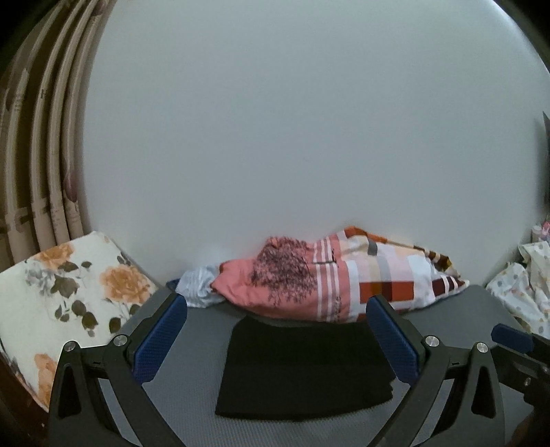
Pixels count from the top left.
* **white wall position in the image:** (292, 120)
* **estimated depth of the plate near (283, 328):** can't see any plate
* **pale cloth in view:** 1
